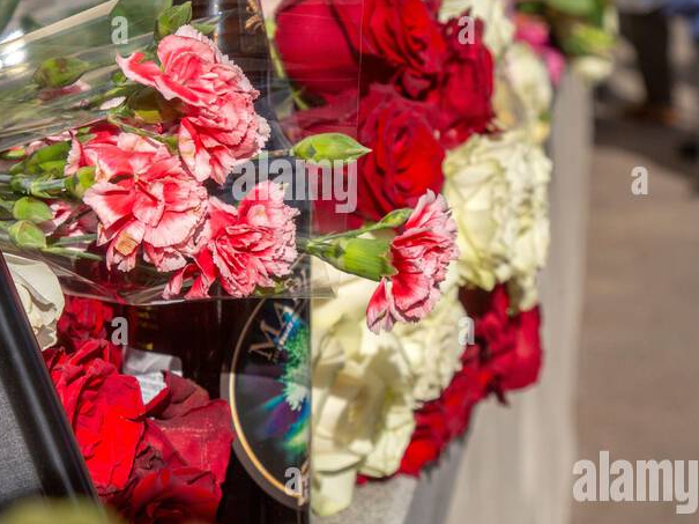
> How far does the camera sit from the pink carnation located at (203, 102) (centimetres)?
83.6 cm.
